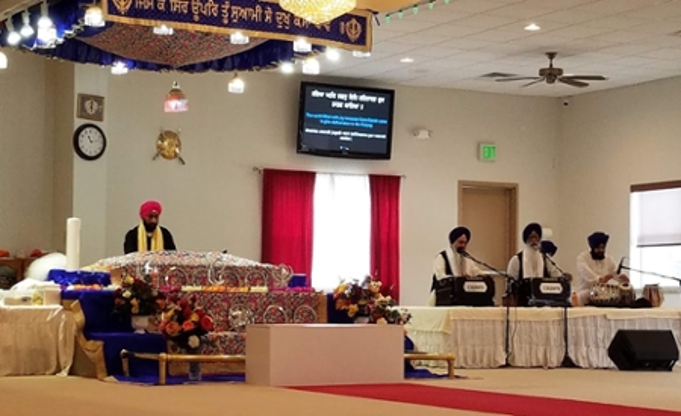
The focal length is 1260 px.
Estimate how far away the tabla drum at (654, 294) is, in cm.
1253.1
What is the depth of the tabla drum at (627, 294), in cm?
1225.0
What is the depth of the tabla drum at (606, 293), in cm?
1223.4
